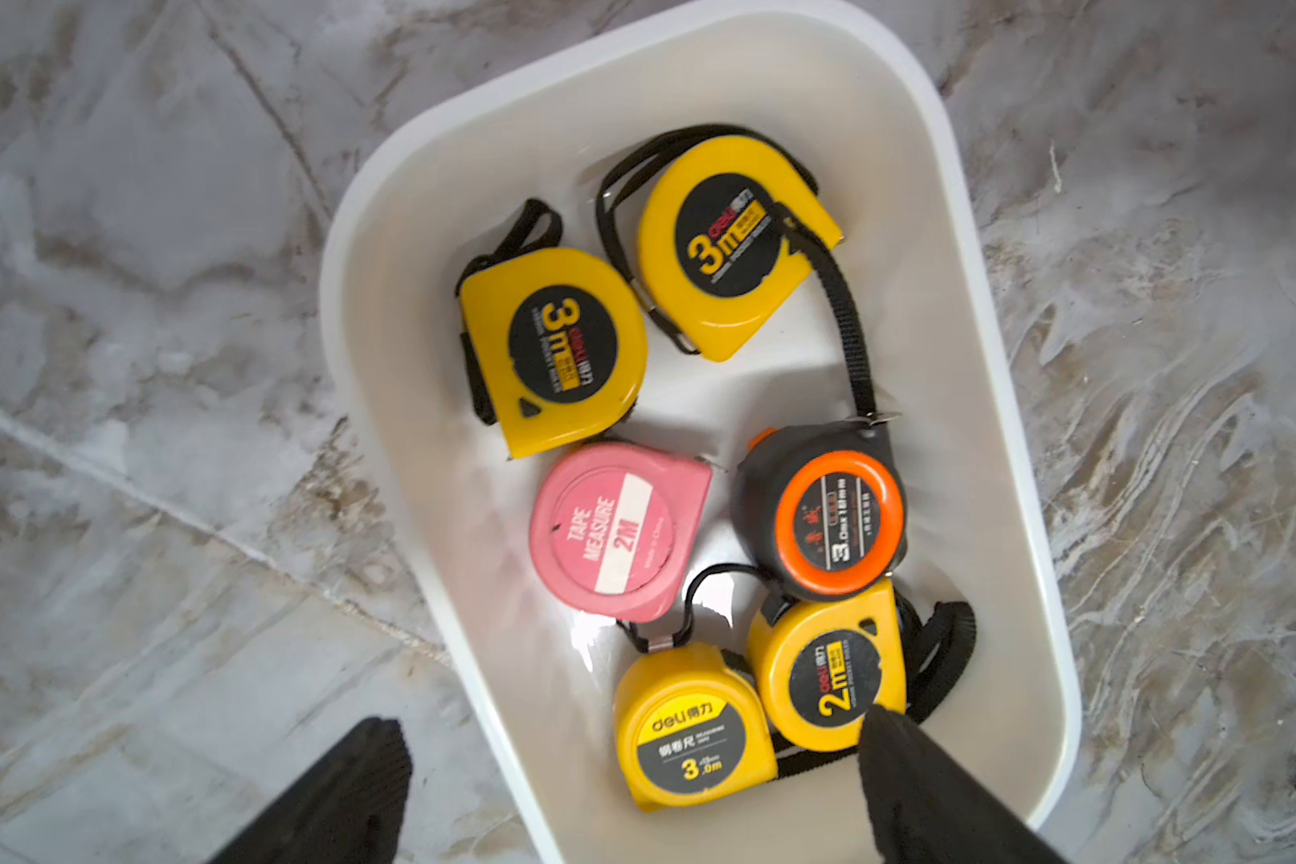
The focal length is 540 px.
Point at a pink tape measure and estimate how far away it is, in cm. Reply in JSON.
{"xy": [619, 504], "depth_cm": 18.6}
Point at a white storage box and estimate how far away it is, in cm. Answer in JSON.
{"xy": [774, 59], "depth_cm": 13.7}
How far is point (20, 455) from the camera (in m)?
0.189
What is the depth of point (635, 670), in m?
0.204
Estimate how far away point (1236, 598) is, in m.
0.235
